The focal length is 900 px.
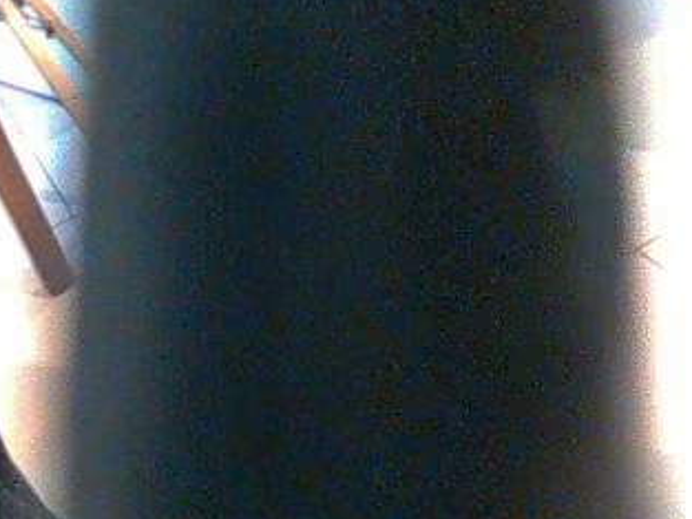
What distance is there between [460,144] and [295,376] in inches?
1.60

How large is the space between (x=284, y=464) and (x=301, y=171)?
3.6 cm

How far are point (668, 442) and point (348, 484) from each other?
88.9 cm

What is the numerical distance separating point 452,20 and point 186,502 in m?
0.078

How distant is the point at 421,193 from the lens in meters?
0.116

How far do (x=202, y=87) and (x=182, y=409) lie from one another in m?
0.045

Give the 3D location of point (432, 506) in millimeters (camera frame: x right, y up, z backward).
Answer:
(10, -29, -106)

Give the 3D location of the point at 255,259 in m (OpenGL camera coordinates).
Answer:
(-0.012, 0.000, -0.112)

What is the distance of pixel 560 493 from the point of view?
197 millimetres

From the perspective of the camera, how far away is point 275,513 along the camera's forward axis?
4.18 inches

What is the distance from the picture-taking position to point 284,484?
0.106 metres

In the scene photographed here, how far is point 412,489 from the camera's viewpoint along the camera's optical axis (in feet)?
0.345

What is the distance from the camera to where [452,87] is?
127mm

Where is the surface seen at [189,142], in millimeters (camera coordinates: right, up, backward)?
(-22, 16, -124)

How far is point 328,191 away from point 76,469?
3.83 inches

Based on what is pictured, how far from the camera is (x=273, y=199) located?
11.3 cm

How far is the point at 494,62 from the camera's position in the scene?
5.47 inches

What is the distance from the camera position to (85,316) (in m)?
0.214
